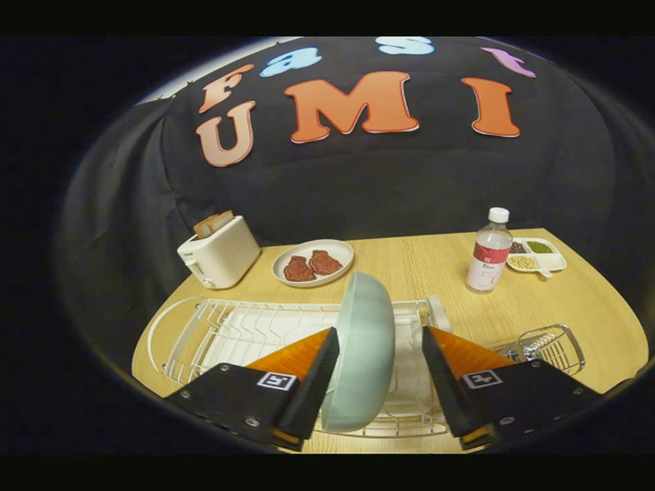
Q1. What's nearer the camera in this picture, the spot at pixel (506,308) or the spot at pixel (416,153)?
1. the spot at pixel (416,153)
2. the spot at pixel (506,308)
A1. 2

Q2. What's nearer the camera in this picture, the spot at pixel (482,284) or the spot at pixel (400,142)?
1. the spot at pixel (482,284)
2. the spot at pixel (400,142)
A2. 1

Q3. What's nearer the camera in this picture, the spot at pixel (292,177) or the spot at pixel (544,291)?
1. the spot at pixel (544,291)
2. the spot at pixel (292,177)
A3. 1

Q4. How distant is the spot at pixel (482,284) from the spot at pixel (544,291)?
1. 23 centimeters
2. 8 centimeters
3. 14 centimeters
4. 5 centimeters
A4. 3

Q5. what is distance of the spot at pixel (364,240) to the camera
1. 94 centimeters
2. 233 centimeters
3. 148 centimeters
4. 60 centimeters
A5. 4

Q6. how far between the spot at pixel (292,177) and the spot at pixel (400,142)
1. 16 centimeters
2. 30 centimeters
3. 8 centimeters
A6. 2

